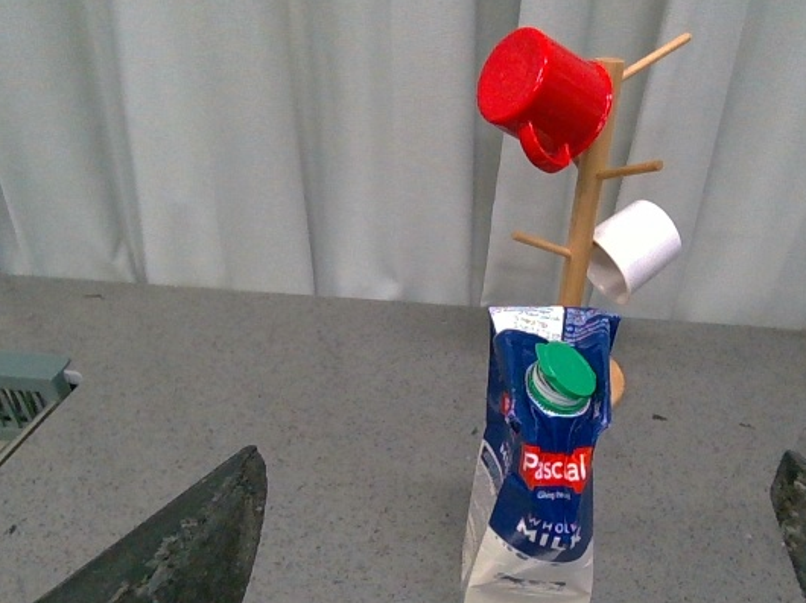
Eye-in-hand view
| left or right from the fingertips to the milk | right |
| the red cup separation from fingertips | 35.1 cm |
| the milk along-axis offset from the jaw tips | 12.5 cm |
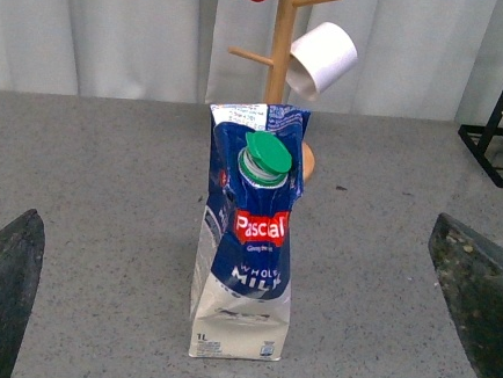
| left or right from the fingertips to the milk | right |
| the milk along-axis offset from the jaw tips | 12.8 cm |
